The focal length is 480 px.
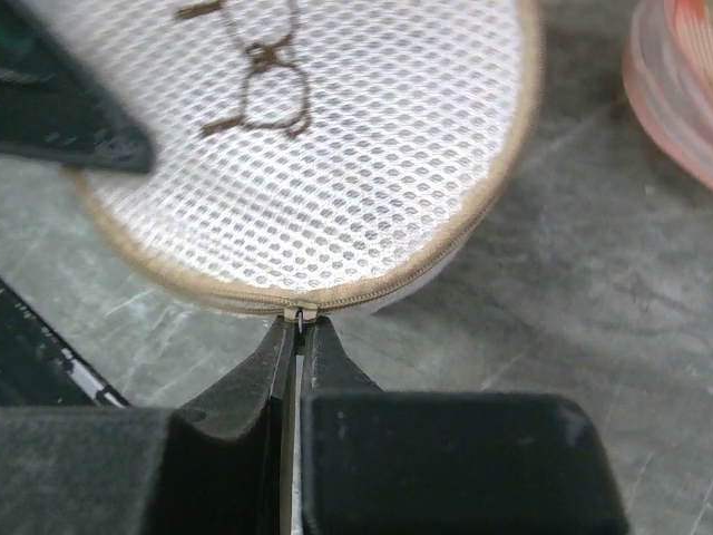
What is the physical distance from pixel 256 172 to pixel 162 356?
19.2 cm

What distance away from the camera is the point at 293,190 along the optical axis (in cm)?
14.7

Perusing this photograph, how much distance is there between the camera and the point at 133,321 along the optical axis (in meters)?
0.311

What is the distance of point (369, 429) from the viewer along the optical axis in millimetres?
33

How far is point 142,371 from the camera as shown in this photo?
297 millimetres

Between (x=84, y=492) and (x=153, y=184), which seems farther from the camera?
(x=153, y=184)

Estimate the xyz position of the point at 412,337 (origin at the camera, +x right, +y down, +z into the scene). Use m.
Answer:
(0.029, 0.037, 0.257)

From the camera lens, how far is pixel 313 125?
151 millimetres

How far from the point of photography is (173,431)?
3.4 cm

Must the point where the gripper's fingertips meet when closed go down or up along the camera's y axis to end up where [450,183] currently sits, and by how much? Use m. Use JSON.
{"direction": "up", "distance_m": 0.042}

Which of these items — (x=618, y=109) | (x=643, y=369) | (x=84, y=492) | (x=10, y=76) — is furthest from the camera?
(x=618, y=109)

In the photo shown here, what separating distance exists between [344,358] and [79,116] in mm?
118

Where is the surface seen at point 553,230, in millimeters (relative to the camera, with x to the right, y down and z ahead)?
(101, -19, 255)

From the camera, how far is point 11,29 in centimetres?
13.8

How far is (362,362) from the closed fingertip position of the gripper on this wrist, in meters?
0.118

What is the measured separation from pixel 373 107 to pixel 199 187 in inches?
2.38

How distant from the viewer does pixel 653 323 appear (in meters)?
0.229

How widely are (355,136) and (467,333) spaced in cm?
13.8

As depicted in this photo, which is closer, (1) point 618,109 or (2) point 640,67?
(2) point 640,67

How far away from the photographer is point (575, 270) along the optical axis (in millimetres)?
246

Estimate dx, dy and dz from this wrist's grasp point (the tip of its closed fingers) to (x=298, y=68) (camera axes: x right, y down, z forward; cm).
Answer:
(-0.4, -8.2, 0.7)

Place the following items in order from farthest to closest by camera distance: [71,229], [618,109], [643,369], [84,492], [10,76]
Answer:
[71,229] → [618,109] → [643,369] → [10,76] → [84,492]

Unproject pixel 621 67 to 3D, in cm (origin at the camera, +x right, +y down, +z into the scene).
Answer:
(14.4, -10.9, 27.1)

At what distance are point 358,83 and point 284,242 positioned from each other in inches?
2.19

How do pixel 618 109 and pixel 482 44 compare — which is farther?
pixel 618 109

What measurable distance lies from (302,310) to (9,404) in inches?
11.78

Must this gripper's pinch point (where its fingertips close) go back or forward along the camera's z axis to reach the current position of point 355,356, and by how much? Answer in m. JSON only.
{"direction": "forward", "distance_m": 0.114}
